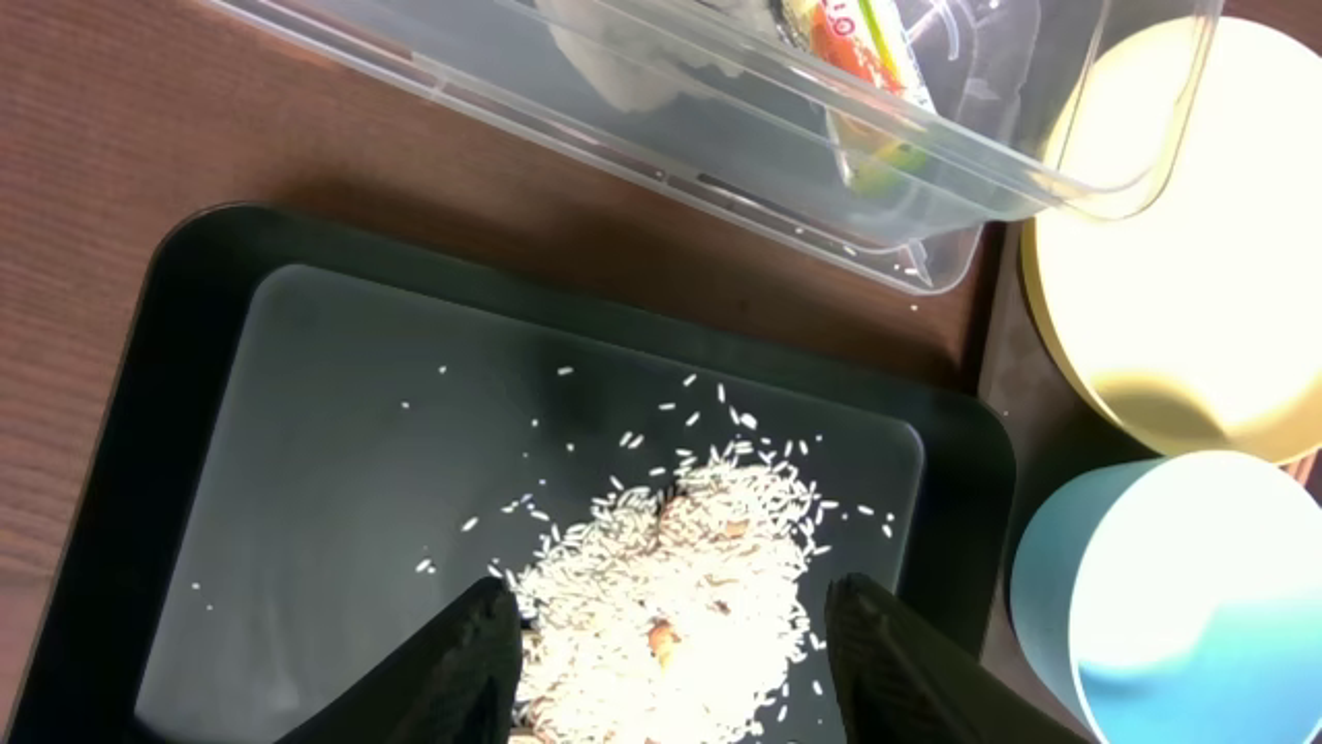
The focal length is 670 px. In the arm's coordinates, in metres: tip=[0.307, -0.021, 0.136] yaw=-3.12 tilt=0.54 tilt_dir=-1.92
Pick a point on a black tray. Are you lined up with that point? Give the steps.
Black tray: at (310, 476)
Going straight down, the gripper lands at: (573, 487)
Error right in the image ≈ -0.085 m
Error up in the image ≈ 0.005 m
Image right, in the arm's axes = (cos(yaw), sin(yaw)) = (cos(-3.12), sin(-3.12)) = (-1.000, -0.022)
Image up, in the arm's axes = (-sin(yaw), cos(yaw)) = (0.022, -1.000)
Move = error right * image right + error up * image up = -0.085 * (-1.000, -0.022) + 0.005 * (0.022, -1.000) = (0.085, -0.003) m
Goal = tip + move = (0.307, -0.021) + (0.085, -0.003) = (0.392, -0.024) m
Distance to move = sqrt(0.085^2 + (-0.003)^2) = 0.085 m
Lined up (within 0.02 m)? 0.085 >= 0.02, so no
